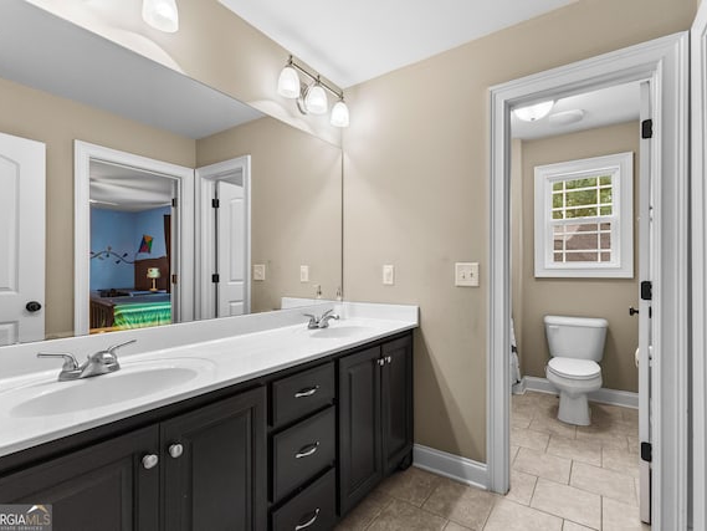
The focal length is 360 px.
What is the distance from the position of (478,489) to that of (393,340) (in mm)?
903

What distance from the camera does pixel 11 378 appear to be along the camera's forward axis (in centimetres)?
115

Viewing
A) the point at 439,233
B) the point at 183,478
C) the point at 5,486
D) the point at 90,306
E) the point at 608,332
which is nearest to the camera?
the point at 5,486

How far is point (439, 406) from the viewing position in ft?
6.69

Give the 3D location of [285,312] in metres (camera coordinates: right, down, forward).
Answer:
(-0.39, 0.27, 2.10)

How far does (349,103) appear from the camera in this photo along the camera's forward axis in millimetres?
2432

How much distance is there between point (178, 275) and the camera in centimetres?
161

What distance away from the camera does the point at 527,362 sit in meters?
3.30

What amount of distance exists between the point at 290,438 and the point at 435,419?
105 cm

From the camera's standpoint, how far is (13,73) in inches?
46.0

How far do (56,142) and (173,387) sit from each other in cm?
91

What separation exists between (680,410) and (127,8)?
268 cm

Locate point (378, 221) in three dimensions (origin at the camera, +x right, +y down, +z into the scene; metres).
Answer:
(0.16, -0.28, 2.28)

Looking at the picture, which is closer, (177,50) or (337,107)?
(177,50)

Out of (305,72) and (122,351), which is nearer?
(122,351)

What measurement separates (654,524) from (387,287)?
5.33ft

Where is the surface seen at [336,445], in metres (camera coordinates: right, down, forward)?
(-0.07, 0.77, 1.54)

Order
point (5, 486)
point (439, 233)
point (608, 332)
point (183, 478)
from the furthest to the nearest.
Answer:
1. point (608, 332)
2. point (439, 233)
3. point (183, 478)
4. point (5, 486)

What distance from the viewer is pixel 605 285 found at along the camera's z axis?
9.69ft

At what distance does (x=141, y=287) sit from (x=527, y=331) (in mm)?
3140

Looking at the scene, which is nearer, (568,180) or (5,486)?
(5,486)

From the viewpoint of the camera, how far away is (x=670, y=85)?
139cm

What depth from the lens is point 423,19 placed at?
5.89 ft
